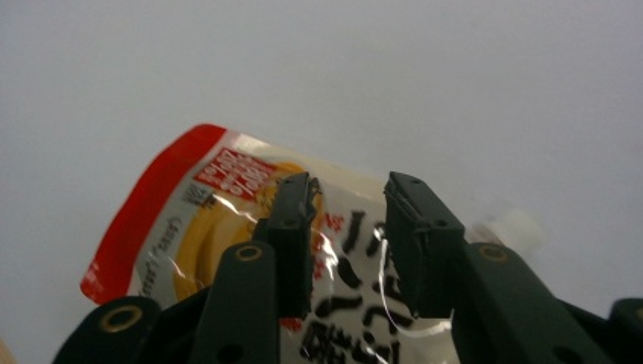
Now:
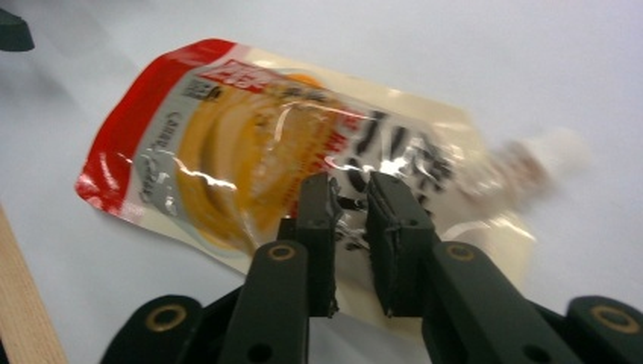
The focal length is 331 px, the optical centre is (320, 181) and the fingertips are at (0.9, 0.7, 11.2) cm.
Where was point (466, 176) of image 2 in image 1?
[191, 76]
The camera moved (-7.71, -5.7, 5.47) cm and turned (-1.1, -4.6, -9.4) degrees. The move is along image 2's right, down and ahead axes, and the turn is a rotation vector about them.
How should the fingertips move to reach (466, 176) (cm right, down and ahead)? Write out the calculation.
Match in image 1: (191, 76)
Lens distortion: small
With the camera's turn undone = (191, 76) rotated by (1.1, 4.6, 9.4) degrees = (239, 55)
Disparity in x = 239 − 466 = -227 px
Pixels from centre = 239 − 320 = -81 px
Depth = (focal length × move right − pixels from centre × move ahead) / disparity = (331 × (-7.71) − (-81) × 5.47) / (-227) = (-2552.01 − (-443.07)) / (-227) = -2108.94 / (-227) = 9.3 cm
Right of the camera = (x − centre x) × depth / focal length = (466 − 320) × 9.3 / 331 = 4.1 cm
Down from the camera = (y − centre y) × depth / focal length = (176 − 181) × 9.3 / 331 = -0.1 cm
Offset = (right, down, depth) − fingertips = (4.1, -0.1, 9.3) − (0.9, 0.7, 11.2) = (3.2, -0.8, -1.9) cm
Between the fingers? maybe
